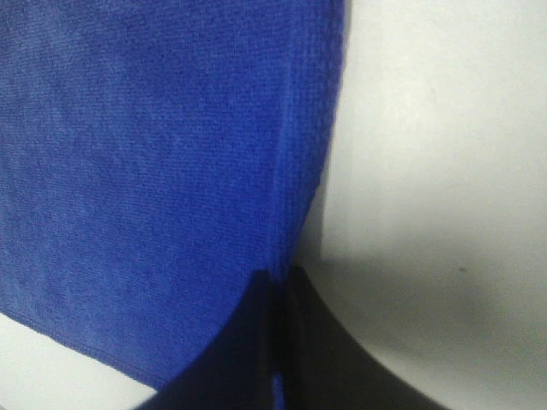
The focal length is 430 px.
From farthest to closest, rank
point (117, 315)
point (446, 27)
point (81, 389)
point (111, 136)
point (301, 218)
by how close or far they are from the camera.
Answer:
point (81, 389) > point (117, 315) > point (111, 136) > point (301, 218) > point (446, 27)

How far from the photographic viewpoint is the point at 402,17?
3.26 inches

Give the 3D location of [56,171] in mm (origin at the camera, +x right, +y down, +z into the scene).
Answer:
(-79, -12, 157)

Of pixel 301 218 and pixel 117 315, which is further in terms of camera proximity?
pixel 117 315

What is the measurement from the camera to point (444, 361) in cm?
10.5

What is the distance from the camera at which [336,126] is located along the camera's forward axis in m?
0.099

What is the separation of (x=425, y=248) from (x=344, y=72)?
43 millimetres

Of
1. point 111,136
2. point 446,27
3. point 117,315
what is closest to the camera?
point 446,27

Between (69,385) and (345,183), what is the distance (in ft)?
0.582

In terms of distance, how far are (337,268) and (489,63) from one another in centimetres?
5.8

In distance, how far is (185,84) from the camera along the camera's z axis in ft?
0.379

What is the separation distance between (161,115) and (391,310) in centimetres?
8.2

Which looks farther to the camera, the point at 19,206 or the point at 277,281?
the point at 19,206

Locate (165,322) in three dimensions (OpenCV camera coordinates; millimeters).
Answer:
(-38, 41, 151)

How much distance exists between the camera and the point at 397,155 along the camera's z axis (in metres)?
0.093

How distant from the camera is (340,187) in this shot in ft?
0.337

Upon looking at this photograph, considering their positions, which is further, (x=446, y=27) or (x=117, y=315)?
(x=117, y=315)

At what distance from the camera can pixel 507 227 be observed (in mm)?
87

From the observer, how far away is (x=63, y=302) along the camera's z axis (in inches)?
7.17

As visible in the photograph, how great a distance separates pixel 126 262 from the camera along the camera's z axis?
15.2 cm

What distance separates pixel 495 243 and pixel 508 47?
0.038 m

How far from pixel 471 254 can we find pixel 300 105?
0.161 feet

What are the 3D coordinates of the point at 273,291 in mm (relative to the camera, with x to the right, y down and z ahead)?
(0, 21, 105)
